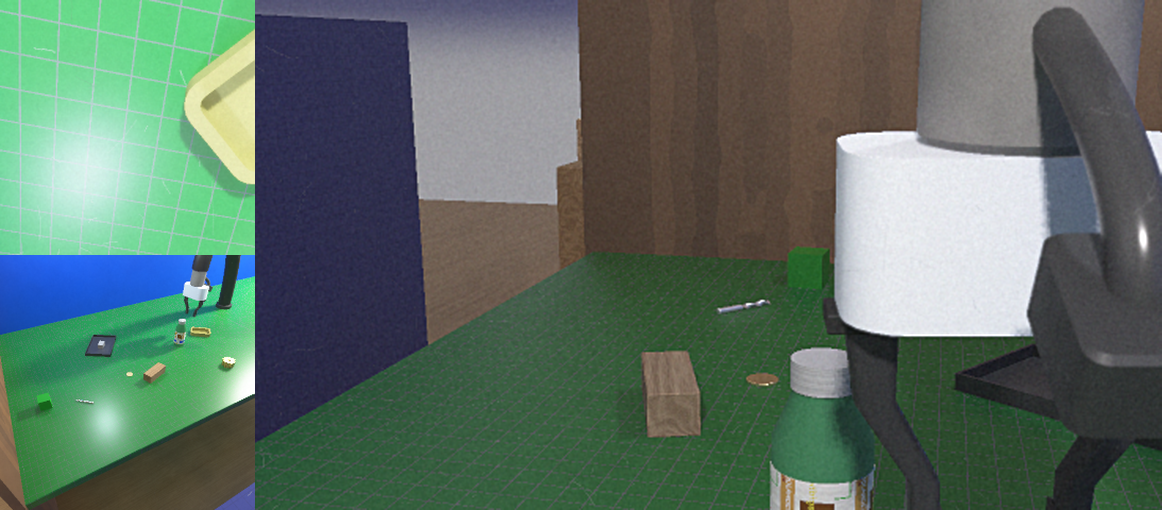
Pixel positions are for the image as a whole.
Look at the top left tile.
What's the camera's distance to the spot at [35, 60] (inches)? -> 7.7 inches
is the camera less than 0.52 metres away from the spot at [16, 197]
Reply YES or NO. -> YES
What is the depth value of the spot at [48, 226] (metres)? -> 0.231 metres
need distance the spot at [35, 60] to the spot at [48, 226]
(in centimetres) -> 9.8 centimetres
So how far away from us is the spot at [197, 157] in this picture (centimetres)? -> 19.9 centimetres
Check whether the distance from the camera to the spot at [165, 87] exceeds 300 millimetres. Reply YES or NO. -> NO
